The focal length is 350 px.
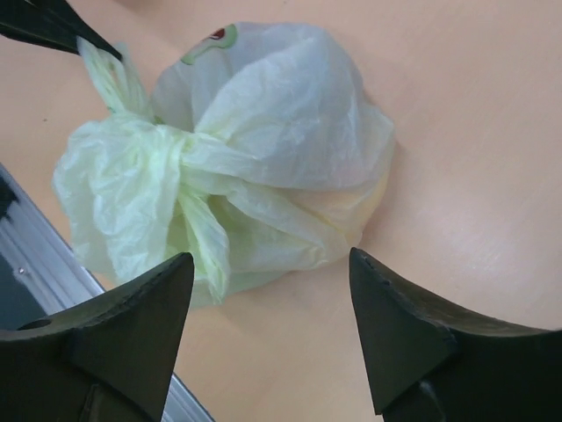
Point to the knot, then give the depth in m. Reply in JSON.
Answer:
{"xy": [172, 146], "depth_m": 0.208}

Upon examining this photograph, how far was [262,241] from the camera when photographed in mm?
259

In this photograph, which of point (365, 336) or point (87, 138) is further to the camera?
point (87, 138)

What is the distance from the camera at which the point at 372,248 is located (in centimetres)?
33.0

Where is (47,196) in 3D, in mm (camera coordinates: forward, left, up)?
(462, 316, 23)

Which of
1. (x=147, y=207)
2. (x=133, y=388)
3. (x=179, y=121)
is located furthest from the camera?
(x=179, y=121)

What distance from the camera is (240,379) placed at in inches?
14.49

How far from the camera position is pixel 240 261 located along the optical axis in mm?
259

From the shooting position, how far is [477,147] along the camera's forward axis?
304 mm

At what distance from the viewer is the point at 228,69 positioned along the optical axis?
0.271m

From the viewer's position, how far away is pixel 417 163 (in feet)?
1.048

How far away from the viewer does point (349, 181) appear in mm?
250

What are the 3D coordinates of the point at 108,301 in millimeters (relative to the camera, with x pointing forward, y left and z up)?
(90, 46, -23)

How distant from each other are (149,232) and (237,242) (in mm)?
64

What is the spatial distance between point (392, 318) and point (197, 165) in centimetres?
14.8

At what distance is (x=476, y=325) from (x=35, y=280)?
546 mm

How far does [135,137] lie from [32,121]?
36.7 cm

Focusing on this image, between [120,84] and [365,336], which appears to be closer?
[365,336]
